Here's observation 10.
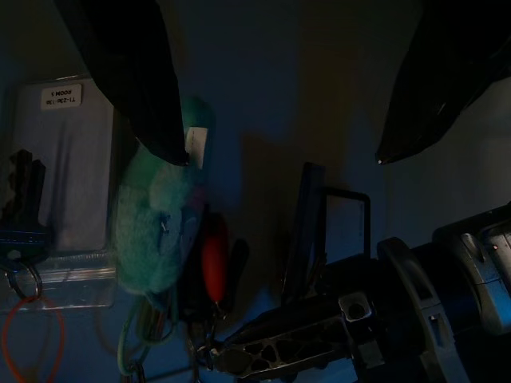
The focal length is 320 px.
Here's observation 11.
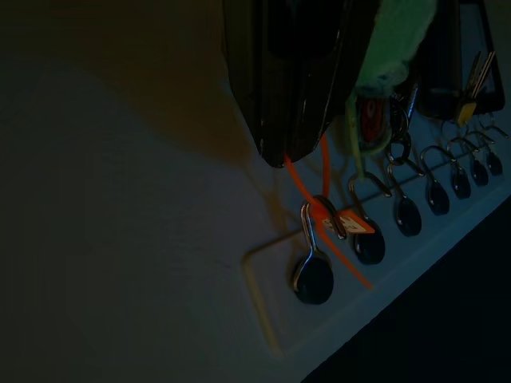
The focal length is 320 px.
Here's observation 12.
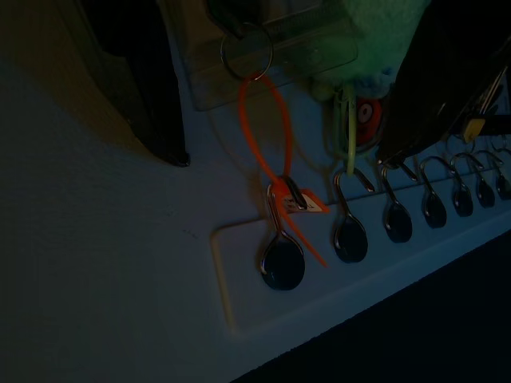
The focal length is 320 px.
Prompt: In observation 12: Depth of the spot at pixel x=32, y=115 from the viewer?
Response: 8.7 centimeters

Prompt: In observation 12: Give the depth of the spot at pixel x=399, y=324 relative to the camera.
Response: 16.5 centimeters

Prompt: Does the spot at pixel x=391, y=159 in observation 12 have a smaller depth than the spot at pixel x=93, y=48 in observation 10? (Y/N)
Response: N

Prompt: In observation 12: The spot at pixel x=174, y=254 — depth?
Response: 10.5 centimeters

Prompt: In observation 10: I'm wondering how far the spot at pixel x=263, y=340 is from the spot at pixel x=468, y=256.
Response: 10.0 centimeters

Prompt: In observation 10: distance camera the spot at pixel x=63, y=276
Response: 14.6 centimeters

